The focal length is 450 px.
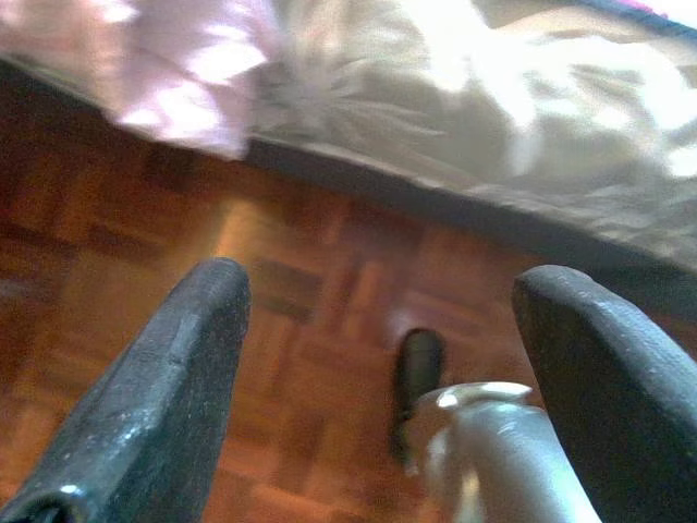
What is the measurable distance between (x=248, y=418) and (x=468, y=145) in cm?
55.8

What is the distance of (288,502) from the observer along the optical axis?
679mm

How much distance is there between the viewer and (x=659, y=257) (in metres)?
0.388

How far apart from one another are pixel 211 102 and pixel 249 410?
524 millimetres

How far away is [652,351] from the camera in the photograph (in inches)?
2.51

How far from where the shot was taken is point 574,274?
3.55 inches

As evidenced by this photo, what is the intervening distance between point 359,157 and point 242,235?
400 mm

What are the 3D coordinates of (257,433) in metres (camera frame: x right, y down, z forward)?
(-0.139, 0.270, 0.686)

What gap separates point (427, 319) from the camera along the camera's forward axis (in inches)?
27.49

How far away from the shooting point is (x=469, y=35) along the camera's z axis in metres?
0.274

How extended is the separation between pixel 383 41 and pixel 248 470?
0.643m

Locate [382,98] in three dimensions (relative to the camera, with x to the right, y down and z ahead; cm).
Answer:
(2.5, -11.2, 29.8)

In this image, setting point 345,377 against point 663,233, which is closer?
point 663,233

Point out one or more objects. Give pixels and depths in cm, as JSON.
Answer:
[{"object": "wooden floor", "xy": [295, 349], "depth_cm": 69.6}]

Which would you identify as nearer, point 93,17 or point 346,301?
point 93,17

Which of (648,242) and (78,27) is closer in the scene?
(78,27)

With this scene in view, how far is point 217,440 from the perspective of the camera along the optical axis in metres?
0.079

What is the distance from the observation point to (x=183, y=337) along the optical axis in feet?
0.217
